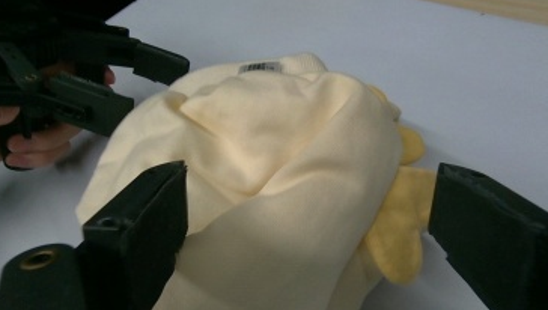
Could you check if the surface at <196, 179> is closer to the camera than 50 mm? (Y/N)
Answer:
N.
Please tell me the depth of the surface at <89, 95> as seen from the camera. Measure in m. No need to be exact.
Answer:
That's 0.18 m.
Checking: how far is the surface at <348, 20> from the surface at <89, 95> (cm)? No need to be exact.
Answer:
They're about 21 cm apart.
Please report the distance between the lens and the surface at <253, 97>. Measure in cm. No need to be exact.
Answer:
About 13 cm from the camera.
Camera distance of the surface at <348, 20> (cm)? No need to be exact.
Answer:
That's 28 cm.
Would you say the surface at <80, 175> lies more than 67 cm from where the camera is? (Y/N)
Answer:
N.
